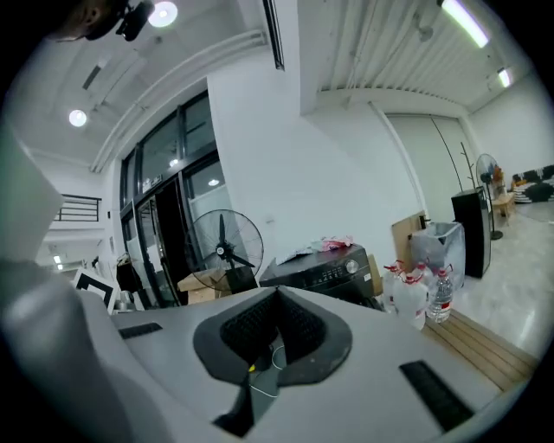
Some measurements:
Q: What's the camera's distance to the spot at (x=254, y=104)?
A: 1.46 m.
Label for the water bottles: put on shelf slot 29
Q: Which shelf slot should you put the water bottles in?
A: Shelf slot 29
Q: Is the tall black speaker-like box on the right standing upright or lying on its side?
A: It is standing upright.
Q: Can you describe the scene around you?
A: You are in a bright indoor space with white walls, ceiling lights and tall dark-framed windows on the left. A black front-loading appliance with a colourful item on top stands against the wall, near a large fan and some plastic bottles. On the right, the room opens onto a pale floor with more items in the background.
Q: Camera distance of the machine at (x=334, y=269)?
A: 0.59 m.
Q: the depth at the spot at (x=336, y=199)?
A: 1.32 m.
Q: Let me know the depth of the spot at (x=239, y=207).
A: 1.45 m.
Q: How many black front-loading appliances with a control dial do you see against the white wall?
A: There is one.
